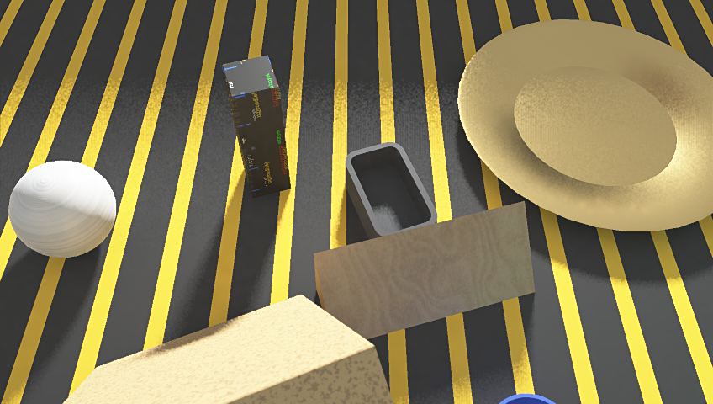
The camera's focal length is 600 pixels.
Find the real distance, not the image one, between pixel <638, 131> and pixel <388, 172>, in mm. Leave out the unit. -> 219
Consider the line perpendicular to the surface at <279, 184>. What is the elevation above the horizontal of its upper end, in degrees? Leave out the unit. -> 0
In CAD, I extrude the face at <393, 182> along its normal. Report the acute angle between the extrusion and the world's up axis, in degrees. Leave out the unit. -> 0
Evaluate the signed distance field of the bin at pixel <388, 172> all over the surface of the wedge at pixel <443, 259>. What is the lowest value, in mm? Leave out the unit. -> 10
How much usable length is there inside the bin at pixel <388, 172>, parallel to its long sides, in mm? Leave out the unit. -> 73
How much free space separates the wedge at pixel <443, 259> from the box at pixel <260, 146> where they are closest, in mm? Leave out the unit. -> 89
